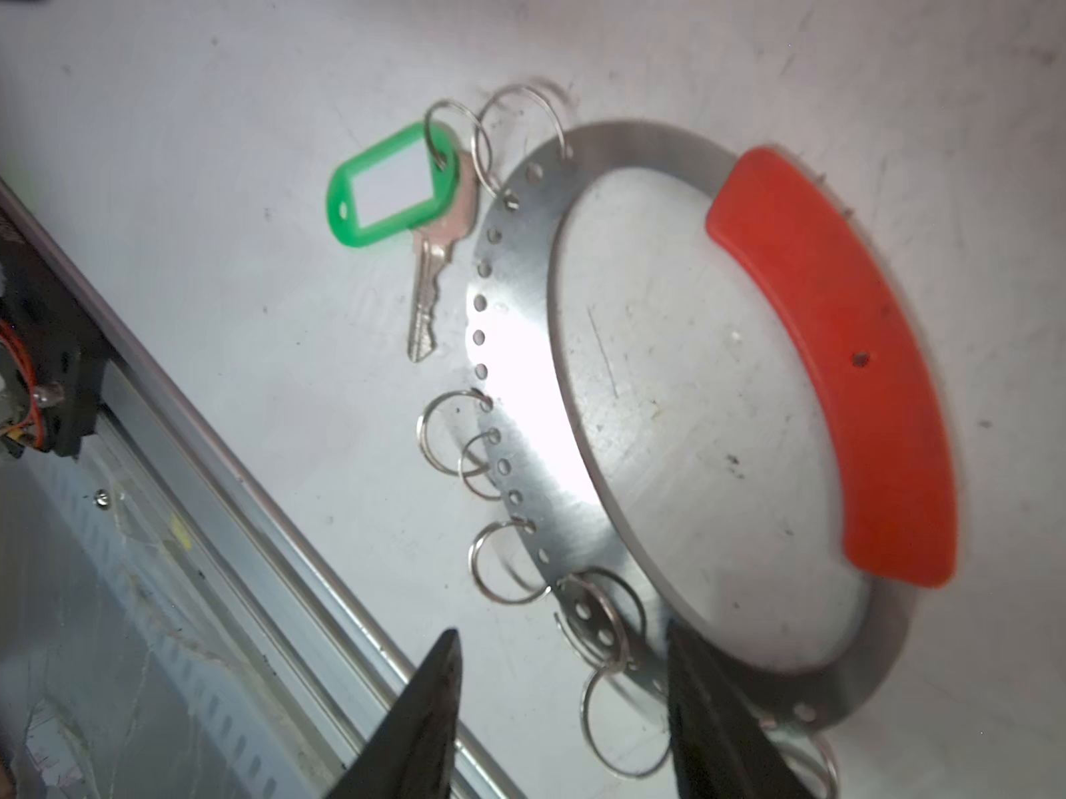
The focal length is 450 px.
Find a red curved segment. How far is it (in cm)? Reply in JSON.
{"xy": [775, 223], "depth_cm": 8.6}
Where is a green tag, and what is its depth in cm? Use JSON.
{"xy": [389, 190], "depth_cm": 12.3}
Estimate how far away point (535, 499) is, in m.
0.120
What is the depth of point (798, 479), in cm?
9.3
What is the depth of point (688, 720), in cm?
7.7
